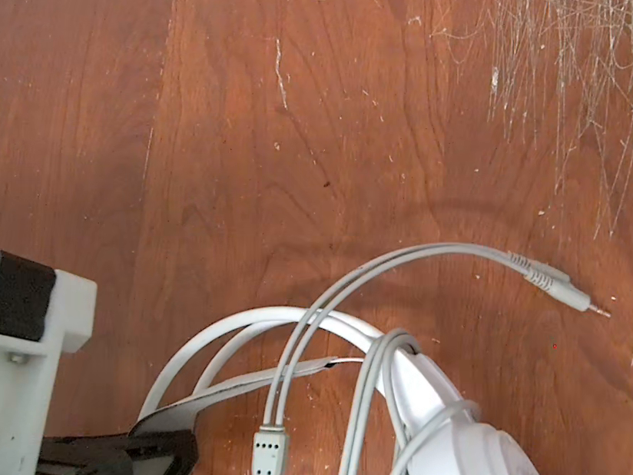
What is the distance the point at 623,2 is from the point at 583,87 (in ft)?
0.173

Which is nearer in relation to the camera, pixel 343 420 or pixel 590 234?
pixel 590 234

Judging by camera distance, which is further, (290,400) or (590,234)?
(290,400)

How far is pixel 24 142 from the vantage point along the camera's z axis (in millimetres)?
442

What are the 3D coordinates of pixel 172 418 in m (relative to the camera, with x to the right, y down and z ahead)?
(-0.078, 0.093, 0.285)

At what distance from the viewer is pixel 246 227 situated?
0.344 m

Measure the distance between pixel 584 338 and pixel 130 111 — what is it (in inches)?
13.52

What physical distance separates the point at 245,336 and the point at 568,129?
0.712 ft

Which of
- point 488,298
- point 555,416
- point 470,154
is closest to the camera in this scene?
point 555,416

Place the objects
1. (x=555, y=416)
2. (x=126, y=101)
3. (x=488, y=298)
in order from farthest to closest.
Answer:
(x=126, y=101) > (x=488, y=298) > (x=555, y=416)

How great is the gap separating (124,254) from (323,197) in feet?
0.494

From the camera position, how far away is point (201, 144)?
375mm

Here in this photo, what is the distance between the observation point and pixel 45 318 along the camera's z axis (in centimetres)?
22.1

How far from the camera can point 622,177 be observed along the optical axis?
10.47 inches

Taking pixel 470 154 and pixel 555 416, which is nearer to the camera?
pixel 555 416

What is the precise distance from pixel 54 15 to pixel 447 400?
1.485ft

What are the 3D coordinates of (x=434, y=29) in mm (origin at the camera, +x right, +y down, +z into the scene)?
(76, -123, 331)

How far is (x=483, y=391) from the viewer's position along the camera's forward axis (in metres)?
0.264

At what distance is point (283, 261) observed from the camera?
32.8 cm

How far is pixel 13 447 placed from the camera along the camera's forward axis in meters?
0.200

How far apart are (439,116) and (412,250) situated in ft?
0.268

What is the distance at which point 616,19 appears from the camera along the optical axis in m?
0.289

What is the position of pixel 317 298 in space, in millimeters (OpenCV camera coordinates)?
(1, 35, 312)
